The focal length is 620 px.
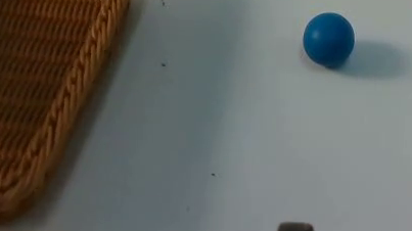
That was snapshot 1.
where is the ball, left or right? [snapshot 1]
Right

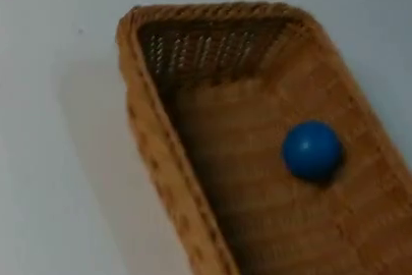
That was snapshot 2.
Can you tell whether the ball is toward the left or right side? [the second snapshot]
Right

